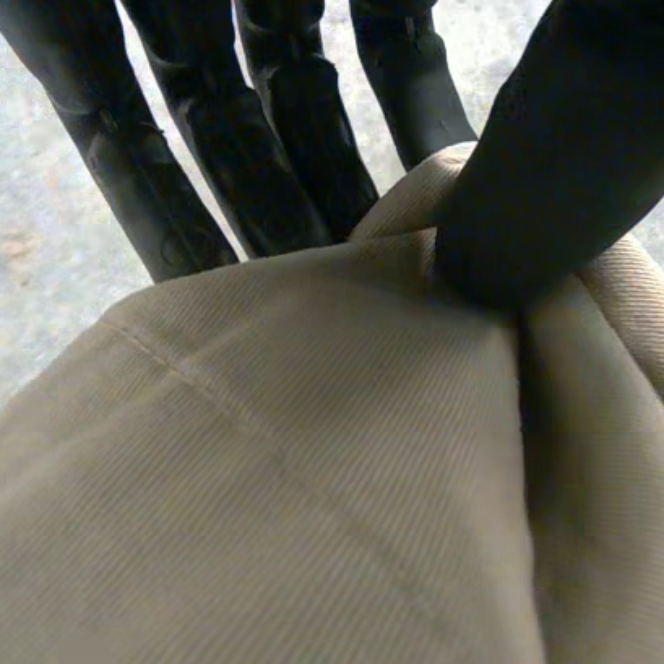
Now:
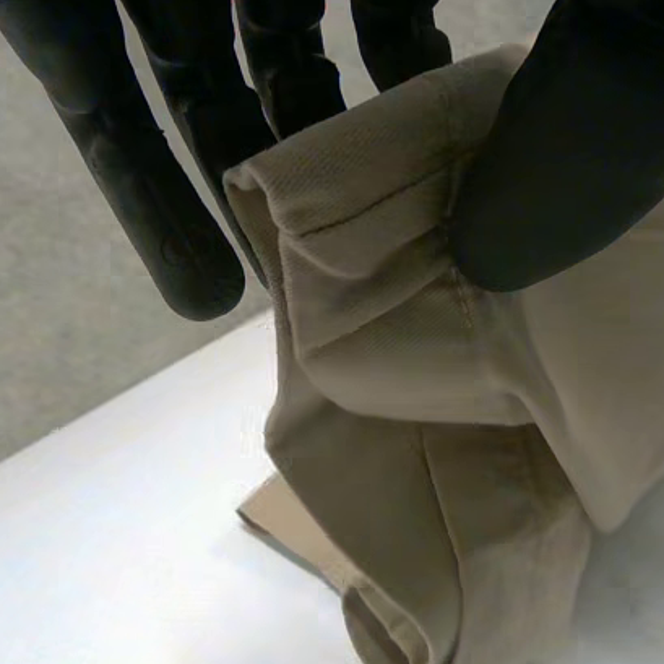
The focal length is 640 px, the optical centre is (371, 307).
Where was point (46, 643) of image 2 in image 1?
out of view
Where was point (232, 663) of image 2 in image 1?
out of view
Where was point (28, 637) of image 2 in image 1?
out of view
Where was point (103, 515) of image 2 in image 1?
out of view
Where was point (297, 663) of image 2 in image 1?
out of view
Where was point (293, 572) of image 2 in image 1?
out of view
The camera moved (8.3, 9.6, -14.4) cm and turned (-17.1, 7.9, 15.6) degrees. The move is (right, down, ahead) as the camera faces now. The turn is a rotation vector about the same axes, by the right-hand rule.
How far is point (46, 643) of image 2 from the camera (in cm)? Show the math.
In image 1: out of view, so can't triangulate
Depth ≈ 43.9 cm
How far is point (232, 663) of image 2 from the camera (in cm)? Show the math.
In image 1: out of view, so can't triangulate
Depth ≈ 37.0 cm
